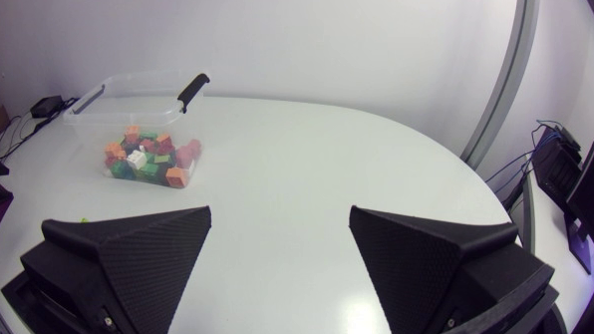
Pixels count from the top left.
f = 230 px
1. what depth is the point at (119, 44) at
Measure in millimetres.
About 522 millimeters.
2. how about the point at (236, 145), is it farther than 300 millimeters from the camera
(yes/no)
yes
3. The point at (303, 149) is less than 370 millimeters from camera, true? (yes/no)
no
4. depth of the point at (337, 261) relative to the point at (344, 333), how much more
Measure in millimetres.
Estimated 85 millimeters.
5. Is the point at (422, 31) less than 800 millimeters away from where the picture was taken? (yes/no)
yes
6. I'd like the distance from the camera to the point at (167, 1). Measure in millimetres.
456 millimeters, roughly.
